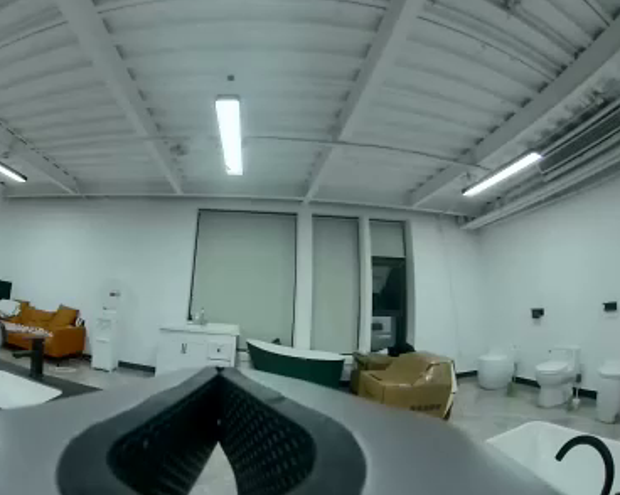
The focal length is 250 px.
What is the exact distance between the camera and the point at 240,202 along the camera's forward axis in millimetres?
3808

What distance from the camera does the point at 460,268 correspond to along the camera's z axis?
14.662 feet

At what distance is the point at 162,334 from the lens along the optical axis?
2.669 m

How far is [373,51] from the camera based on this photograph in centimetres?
160.3

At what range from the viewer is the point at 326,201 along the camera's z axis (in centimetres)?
391.9

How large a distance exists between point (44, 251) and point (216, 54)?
4.231m

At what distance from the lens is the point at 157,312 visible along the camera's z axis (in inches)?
124.08

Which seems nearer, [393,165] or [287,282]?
[393,165]

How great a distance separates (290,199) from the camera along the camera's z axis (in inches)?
157.40

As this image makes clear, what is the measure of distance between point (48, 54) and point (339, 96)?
2453mm

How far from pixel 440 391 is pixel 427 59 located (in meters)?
2.842

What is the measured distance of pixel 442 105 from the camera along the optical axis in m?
2.220

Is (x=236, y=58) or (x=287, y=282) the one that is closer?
(x=236, y=58)

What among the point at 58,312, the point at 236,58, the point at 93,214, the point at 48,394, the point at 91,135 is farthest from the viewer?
the point at 93,214

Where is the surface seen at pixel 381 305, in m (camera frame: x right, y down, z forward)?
(1.191, 0.935, 4.293)

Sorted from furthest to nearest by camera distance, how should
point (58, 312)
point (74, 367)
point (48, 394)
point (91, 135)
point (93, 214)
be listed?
point (93, 214)
point (58, 312)
point (74, 367)
point (91, 135)
point (48, 394)

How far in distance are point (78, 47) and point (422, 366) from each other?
4.088 meters

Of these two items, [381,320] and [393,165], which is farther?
[381,320]

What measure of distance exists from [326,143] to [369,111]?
1.679 feet

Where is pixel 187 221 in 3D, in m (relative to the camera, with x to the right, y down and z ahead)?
(-1.830, -0.410, 3.544)

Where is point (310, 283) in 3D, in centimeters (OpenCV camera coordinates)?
(2.2, 52.9, 380.6)

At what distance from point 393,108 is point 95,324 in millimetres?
4406

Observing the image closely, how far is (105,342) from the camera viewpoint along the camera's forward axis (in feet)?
8.465
